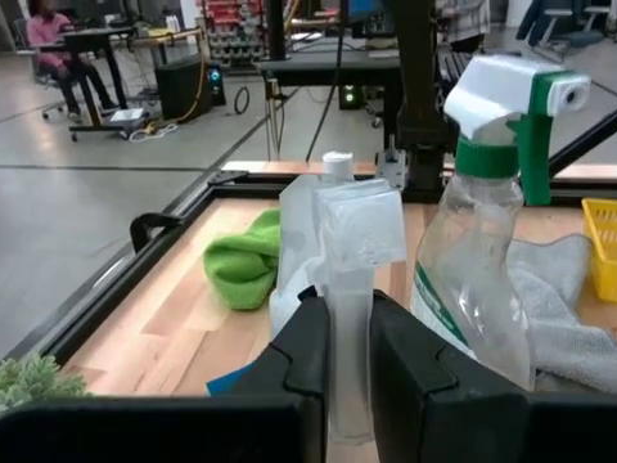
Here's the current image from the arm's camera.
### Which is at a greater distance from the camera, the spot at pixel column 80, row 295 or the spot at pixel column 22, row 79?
the spot at pixel column 22, row 79

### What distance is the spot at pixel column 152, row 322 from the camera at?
0.47 m

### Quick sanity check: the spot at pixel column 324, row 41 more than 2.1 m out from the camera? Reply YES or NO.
NO

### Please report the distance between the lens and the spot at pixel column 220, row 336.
0.44 m

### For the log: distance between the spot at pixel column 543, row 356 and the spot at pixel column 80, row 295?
2.06 m

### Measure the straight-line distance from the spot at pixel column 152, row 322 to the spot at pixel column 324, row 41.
1.14 m

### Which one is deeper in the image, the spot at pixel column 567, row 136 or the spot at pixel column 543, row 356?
the spot at pixel column 567, row 136

